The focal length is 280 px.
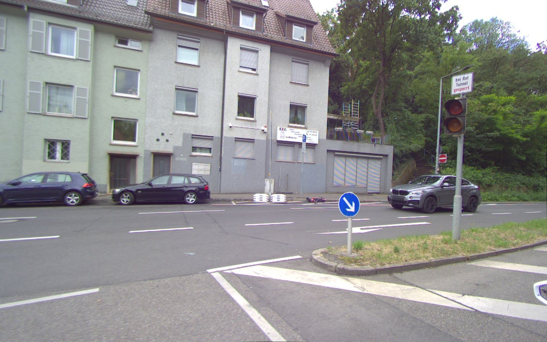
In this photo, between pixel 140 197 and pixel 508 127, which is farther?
pixel 508 127

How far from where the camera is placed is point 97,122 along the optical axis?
15799 mm

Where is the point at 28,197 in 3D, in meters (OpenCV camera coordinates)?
(-10.14, 0.95, 11.49)

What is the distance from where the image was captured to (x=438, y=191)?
12524mm

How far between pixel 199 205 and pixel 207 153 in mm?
6843

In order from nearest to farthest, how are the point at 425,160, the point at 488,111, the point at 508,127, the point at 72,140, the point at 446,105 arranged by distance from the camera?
the point at 446,105 < the point at 72,140 < the point at 508,127 < the point at 488,111 < the point at 425,160

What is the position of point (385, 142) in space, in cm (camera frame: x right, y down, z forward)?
(968, -258, 2463)

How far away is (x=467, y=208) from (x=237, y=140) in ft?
43.9

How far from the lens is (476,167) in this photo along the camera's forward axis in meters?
25.0

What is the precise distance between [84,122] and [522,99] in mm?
38569

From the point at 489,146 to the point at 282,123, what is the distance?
17.5 meters

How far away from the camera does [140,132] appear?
16.5m

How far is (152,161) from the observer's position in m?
17.0

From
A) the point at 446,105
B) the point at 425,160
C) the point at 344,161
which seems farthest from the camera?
the point at 425,160

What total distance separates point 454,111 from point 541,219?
20.9 ft

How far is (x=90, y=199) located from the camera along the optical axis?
45.2ft

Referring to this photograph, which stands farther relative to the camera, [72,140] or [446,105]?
[72,140]

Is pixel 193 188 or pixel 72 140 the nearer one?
pixel 193 188

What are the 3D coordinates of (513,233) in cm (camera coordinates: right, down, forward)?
(599, 146, 706)

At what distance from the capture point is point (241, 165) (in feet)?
59.9

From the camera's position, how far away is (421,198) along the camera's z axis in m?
12.5

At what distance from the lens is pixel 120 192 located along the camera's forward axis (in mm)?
12588

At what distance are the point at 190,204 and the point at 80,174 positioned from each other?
16.8 feet
